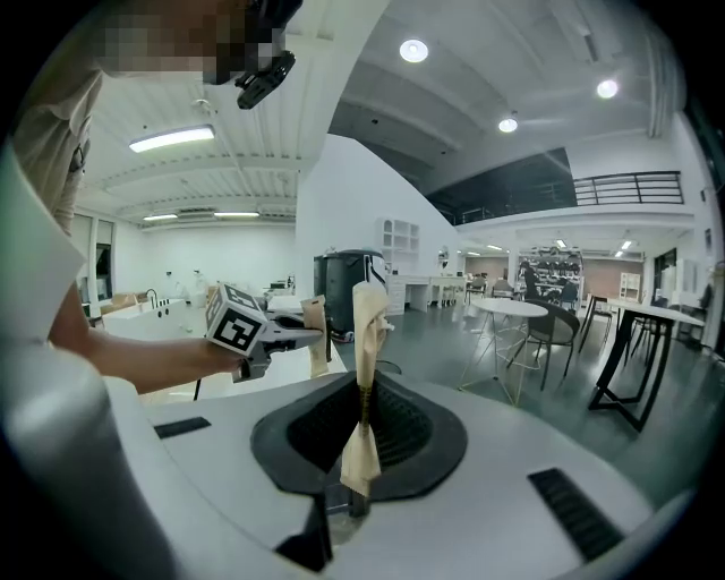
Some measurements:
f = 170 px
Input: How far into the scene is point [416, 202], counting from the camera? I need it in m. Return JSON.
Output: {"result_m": 3.80}
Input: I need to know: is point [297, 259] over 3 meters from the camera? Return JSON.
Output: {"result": false}
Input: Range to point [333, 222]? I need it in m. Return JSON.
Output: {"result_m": 2.85}
